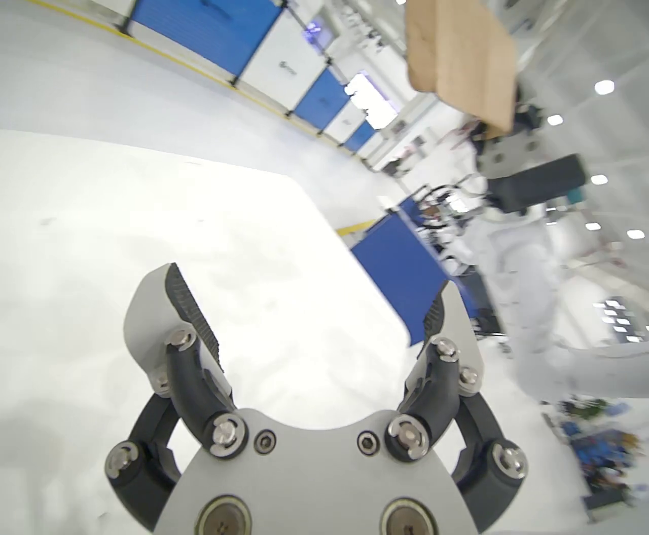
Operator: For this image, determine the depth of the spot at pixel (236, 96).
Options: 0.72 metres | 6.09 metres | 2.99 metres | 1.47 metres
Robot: 2.99 metres
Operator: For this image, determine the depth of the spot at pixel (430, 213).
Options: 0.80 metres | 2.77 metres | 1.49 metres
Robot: 2.77 metres
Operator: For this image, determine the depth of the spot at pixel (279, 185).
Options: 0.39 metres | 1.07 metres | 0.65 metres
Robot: 0.65 metres
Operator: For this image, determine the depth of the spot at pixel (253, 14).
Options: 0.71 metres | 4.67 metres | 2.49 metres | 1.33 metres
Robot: 2.49 metres
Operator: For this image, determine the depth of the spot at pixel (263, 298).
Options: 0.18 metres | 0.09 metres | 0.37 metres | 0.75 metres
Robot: 0.37 metres
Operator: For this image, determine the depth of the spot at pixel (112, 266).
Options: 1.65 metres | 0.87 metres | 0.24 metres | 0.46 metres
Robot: 0.24 metres
